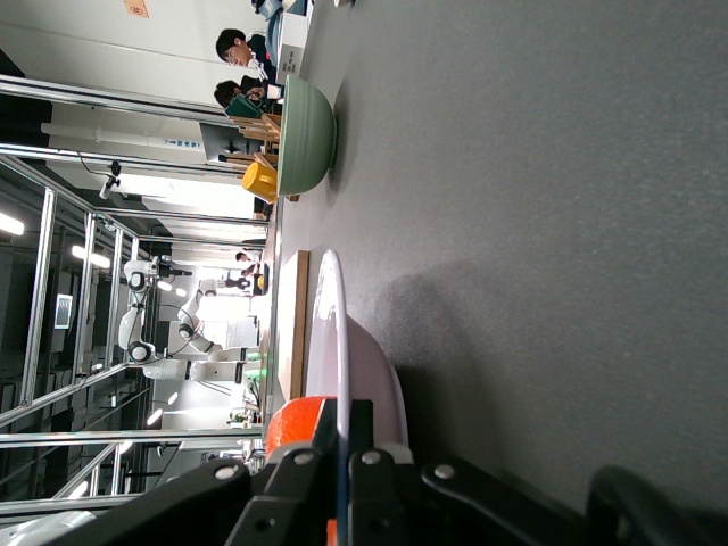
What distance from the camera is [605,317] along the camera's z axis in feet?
0.326

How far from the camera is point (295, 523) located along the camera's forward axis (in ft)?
0.290

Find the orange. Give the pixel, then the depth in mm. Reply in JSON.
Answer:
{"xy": [298, 424], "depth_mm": 176}

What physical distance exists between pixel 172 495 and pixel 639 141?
13.3 cm

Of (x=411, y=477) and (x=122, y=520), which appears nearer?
(x=122, y=520)

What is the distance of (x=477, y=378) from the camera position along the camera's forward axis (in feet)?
0.504

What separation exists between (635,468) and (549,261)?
2.10 inches

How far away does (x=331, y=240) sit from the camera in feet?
1.525

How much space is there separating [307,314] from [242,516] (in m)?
0.534

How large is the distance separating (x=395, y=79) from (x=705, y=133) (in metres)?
0.224

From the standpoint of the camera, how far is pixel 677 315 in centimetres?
8.3

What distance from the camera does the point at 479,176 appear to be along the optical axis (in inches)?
6.36

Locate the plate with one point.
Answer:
[332, 330]

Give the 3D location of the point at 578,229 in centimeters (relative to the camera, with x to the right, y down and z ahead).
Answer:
(5.3, -1.1, 11.0)

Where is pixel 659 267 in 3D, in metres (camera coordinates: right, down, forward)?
(0.058, -0.001, 0.087)

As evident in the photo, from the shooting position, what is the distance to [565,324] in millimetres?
112

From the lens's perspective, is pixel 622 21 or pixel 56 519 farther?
pixel 56 519

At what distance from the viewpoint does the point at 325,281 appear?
0.837 ft
